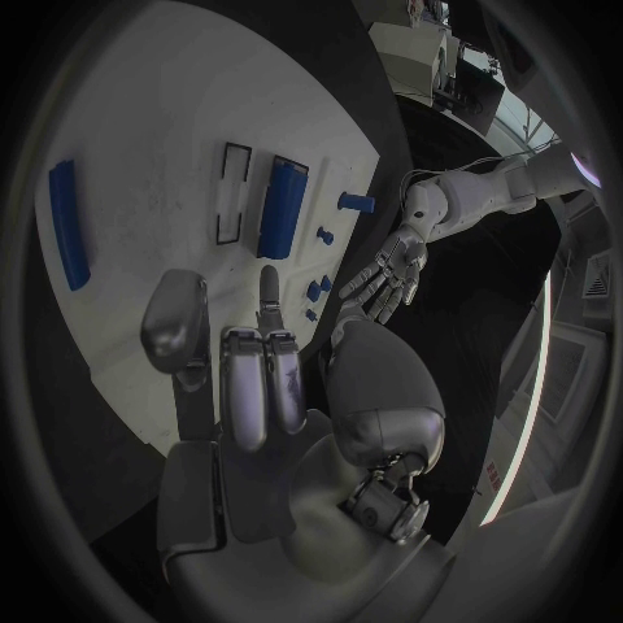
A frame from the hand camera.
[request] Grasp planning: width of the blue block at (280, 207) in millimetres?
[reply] about 28mm
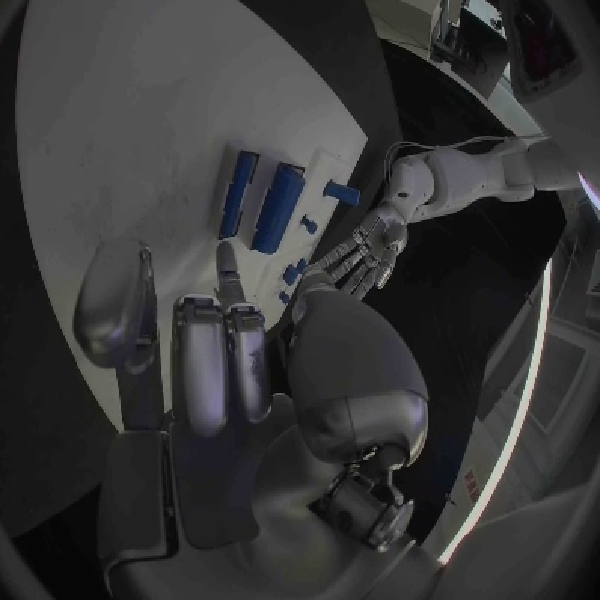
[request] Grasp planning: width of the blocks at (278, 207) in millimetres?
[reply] about 26mm
